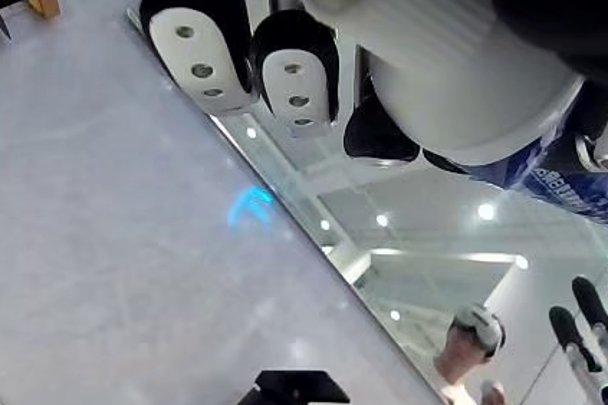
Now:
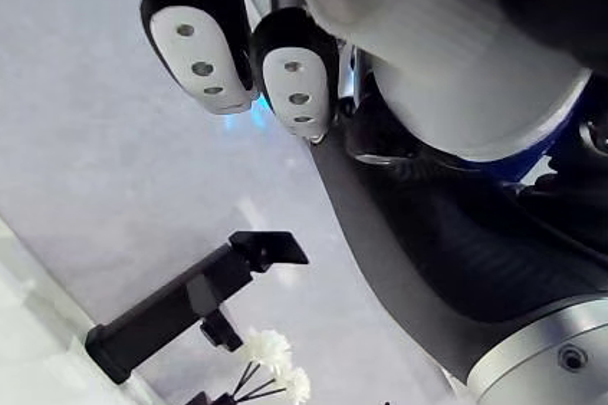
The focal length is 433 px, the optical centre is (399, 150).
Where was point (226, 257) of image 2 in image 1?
out of view
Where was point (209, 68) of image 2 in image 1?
on the gripper
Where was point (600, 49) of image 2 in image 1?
on the gripper
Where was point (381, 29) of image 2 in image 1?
on the gripper
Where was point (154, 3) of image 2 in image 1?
on the gripper
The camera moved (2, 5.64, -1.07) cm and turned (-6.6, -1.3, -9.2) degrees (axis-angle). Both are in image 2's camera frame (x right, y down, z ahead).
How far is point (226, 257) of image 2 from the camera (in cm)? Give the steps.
In image 1: out of view, so can't triangulate
Estimated depth ≈ 43.3 cm
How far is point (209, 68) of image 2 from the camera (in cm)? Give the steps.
In image 1: it moves with the camera, so can't triangulate
Estimated depth ≈ 10.4 cm
